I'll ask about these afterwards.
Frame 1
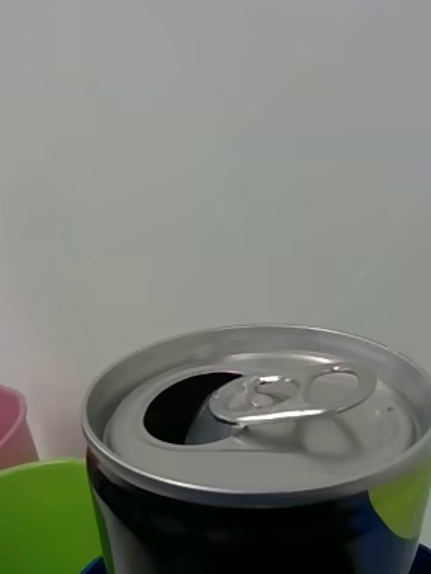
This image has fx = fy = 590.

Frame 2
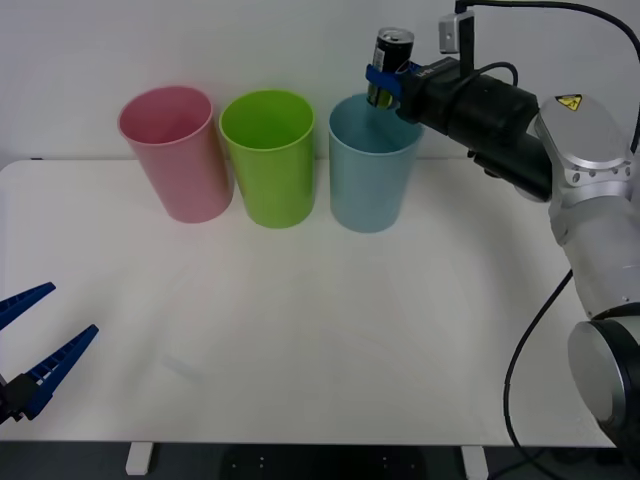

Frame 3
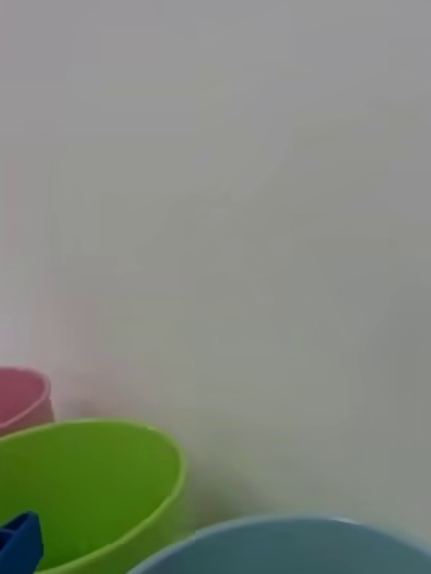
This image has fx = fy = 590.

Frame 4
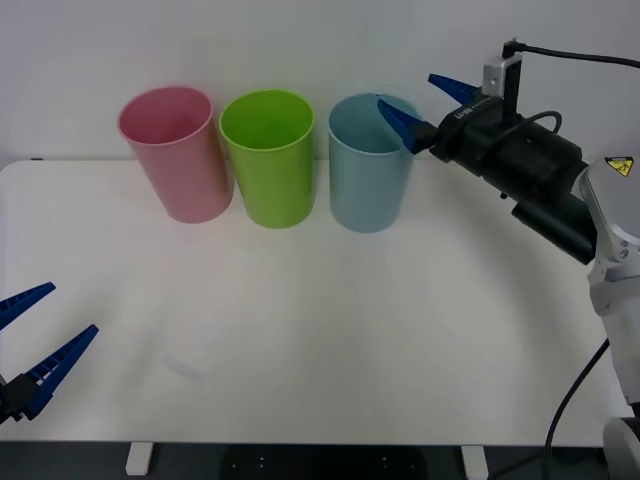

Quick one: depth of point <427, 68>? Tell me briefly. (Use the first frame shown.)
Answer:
The depth of point <427, 68> is 20.4 centimeters.
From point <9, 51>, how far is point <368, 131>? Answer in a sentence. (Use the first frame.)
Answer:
The actual distance between point <9, 51> and point <368, 131> is close to 23.3 centimeters.
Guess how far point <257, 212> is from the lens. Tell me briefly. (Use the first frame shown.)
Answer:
From the lens, point <257, 212> is about 26.9 centimeters away.
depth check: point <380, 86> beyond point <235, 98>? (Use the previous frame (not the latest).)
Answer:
No.
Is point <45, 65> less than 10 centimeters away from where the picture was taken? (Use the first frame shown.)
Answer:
No.
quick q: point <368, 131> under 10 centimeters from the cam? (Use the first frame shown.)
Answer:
No.
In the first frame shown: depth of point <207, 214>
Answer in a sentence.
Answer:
Relative to the camera, point <207, 214> sits at a depth of 29.0 centimeters.
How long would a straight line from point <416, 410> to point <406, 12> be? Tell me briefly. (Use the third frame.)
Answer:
The 3D distance between point <416, 410> and point <406, 12> comes to 18.8 centimeters.
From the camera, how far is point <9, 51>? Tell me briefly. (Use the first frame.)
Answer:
The depth at point <9, 51> is 36.0 centimeters.
